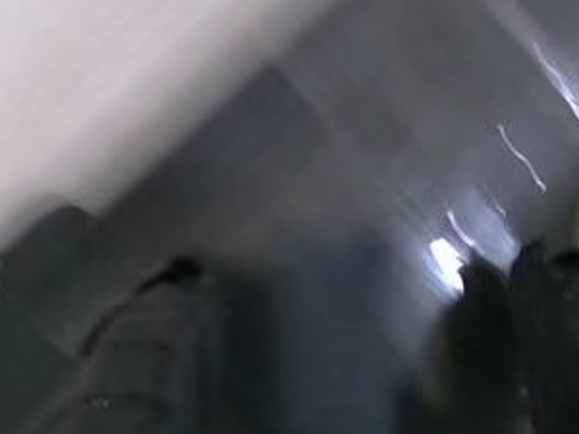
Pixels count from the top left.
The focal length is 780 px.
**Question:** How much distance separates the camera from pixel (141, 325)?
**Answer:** 81 mm

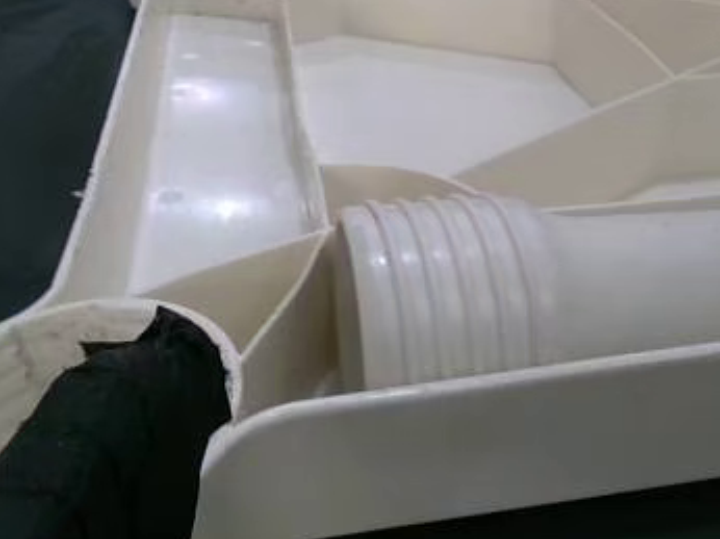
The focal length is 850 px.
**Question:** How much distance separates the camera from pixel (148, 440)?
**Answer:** 80 mm

